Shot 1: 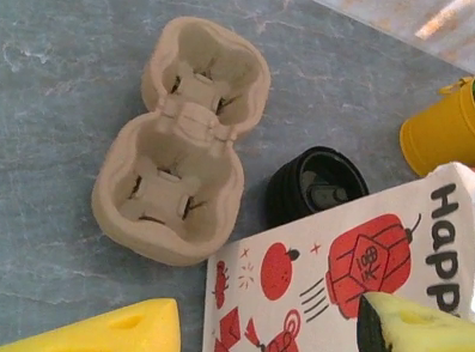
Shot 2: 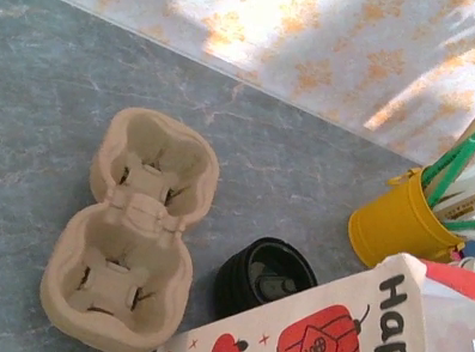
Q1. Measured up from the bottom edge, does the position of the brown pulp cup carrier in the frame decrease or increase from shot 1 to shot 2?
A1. decrease

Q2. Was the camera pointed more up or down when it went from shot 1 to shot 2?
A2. up

